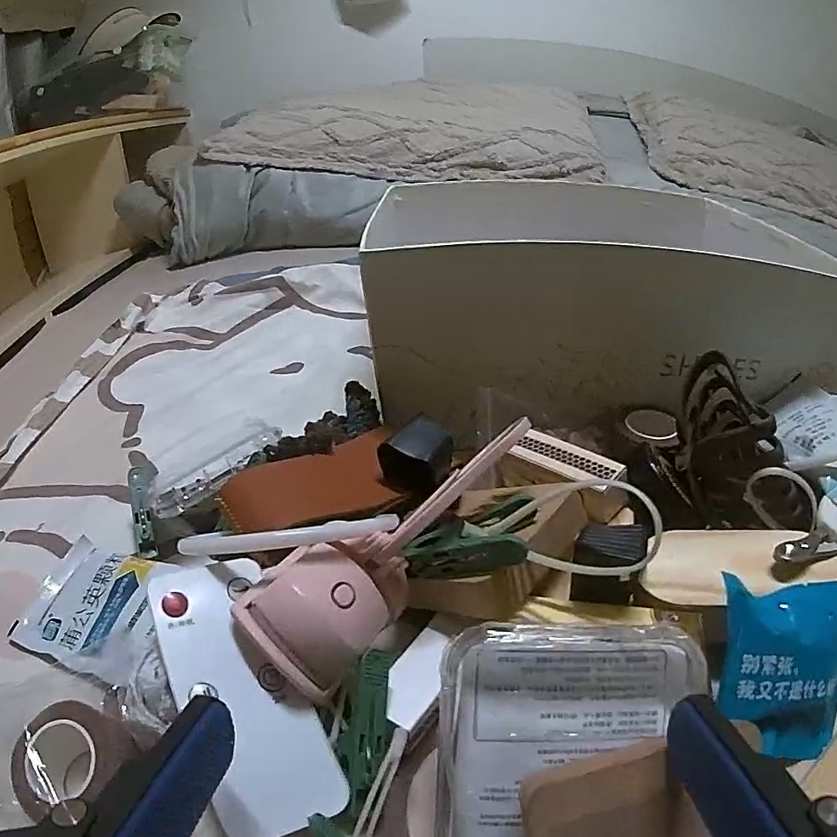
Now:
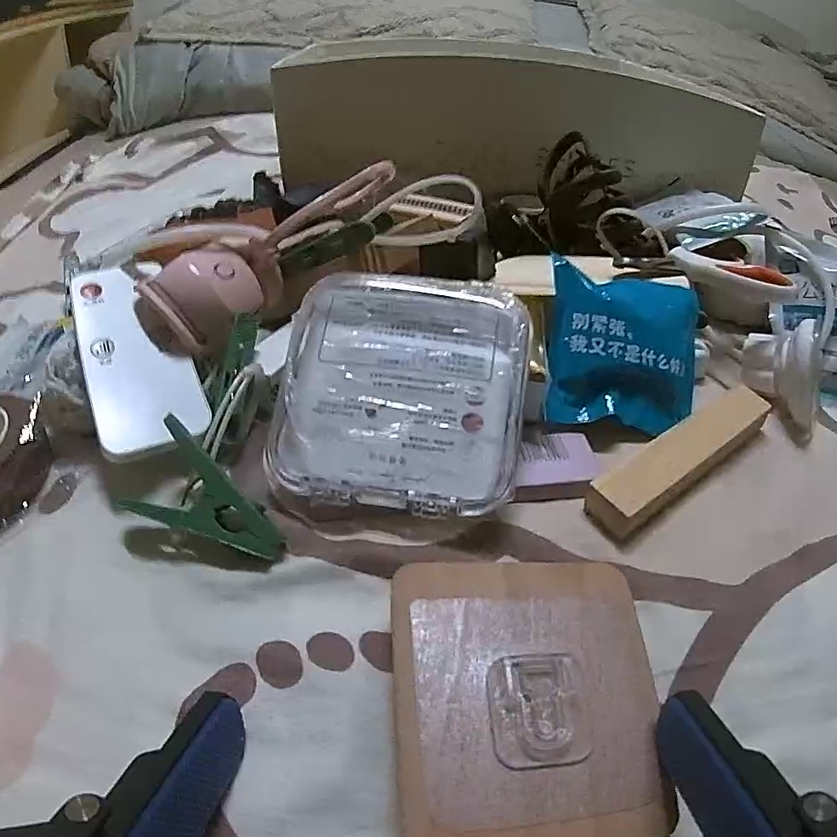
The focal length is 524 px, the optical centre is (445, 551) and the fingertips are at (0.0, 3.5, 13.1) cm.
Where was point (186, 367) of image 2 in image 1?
[310, 723]
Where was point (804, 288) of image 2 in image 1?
out of view
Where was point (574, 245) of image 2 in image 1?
[717, 493]
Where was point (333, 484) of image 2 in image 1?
out of view
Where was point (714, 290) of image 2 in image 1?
out of view
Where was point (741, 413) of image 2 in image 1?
out of view
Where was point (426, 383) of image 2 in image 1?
[598, 752]
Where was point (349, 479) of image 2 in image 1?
out of view
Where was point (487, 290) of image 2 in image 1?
[654, 626]
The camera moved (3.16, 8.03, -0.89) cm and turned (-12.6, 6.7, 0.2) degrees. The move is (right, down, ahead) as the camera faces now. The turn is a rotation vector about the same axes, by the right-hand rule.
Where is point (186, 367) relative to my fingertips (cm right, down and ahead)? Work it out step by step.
In image 1: (310, 723)
Lens distortion: too large to triangulate
Depth by eye ≈ 15.3 cm
Right of the camera ≈ -8.7 cm
Down from the camera ≈ -6.2 cm
Offset = (right, down, depth) - fingertips = (-8.7, -6.2, 15.3) - (0.0, 3.5, 13.1) = (-8.7, -9.7, 2.2) cm
Would the fingertips close on that exact spot? no
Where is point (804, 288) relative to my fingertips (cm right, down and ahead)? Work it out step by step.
In image 1: out of view, so can't triangulate
Depth by eye ≈ 19.7 cm
Right of the camera ≈ 18.5 cm
Down from the camera ≈ -13.6 cm
Offset = (right, down, depth) - fingertips = (18.5, -13.6, 19.7) - (0.0, 3.5, 13.1) = (18.5, -17.1, 6.6) cm
Would the fingertips close on that exact spot? no
